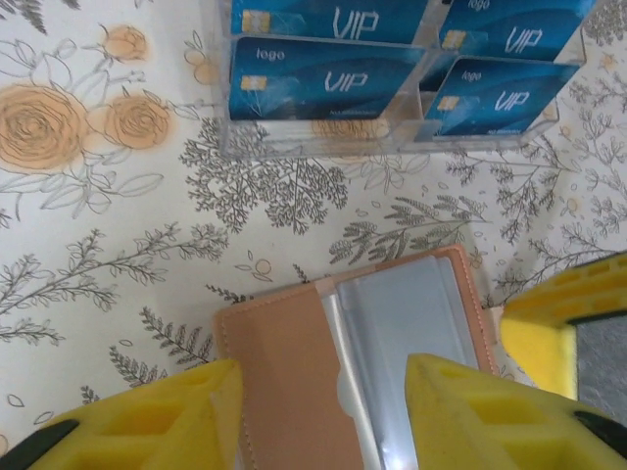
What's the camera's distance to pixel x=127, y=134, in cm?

Approx. 17.6 centimetres.

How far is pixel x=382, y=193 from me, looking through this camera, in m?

Approx. 0.215 metres.

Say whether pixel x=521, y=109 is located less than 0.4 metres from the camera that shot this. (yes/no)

Yes.

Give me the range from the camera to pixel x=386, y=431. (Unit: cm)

Approx. 19.3 centimetres.

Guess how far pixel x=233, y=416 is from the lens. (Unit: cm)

Approx. 8.5 centimetres.

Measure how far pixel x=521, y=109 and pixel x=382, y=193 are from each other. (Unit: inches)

Approx. 4.0 inches.

